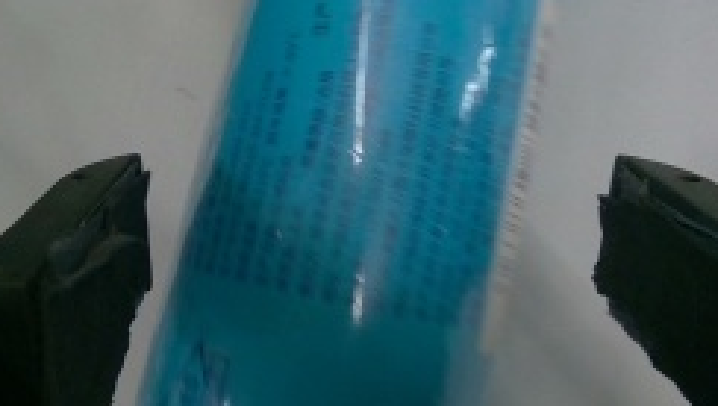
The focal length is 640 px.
Distance between the spot at [422, 263] and the spot at [69, 57] please
(Unit: cm) No need to be exact. -> 12 cm
Give the depth of the spot at [557, 80] relative to the camera. (Unit: cm) No need to be exact. -> 15 cm
What's the depth of the roll at [389, 142] in this frame, in cm? No need to be exact. -> 9 cm
